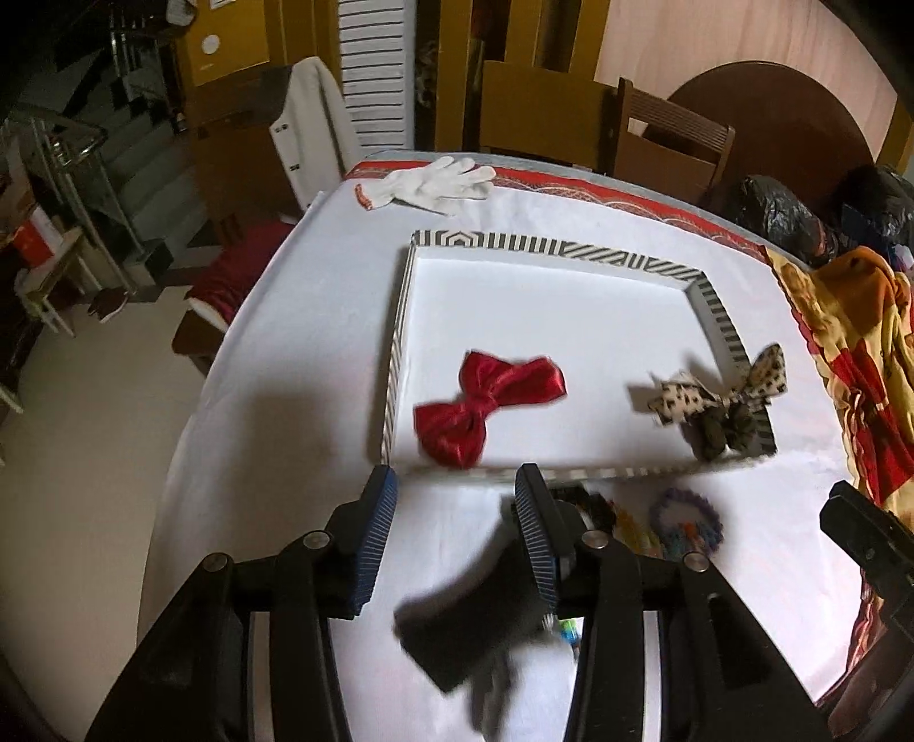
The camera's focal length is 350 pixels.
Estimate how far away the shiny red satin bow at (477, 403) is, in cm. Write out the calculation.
Real span: about 10.5 cm
Edge pixels: (421, 447), (538, 357)
Span in the image = sqrt((538 - 421)^2 + (447 - 357)^2) = 148 px
Distance = focal length * real span / span in the image = 350 * 10.5 / 148 = 24.8 cm
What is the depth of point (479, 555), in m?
0.207
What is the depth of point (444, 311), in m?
0.305
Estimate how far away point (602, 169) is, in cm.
78.1
